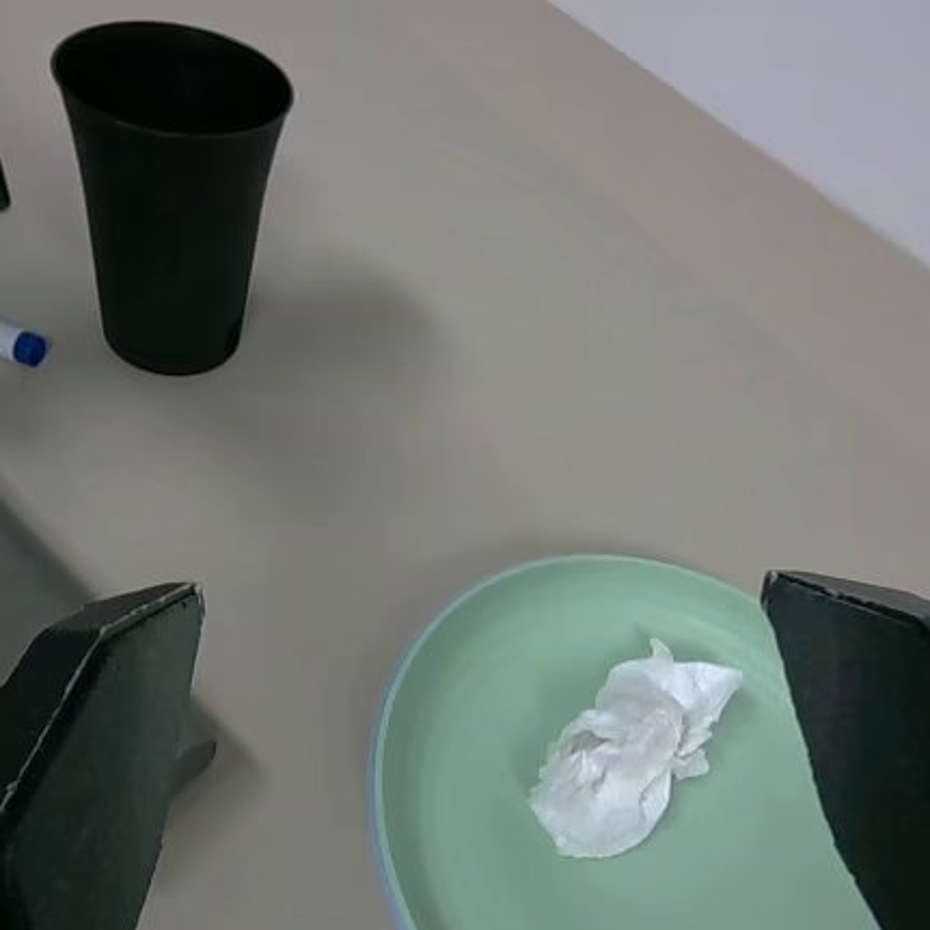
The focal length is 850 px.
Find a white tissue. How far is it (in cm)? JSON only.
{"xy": [600, 797], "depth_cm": 26.6}
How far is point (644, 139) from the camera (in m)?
0.593
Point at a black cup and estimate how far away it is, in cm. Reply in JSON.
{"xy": [173, 106], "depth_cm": 33.0}
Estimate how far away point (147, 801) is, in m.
0.086
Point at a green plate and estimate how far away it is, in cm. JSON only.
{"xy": [739, 896], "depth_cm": 26.5}
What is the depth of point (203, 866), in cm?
24.3
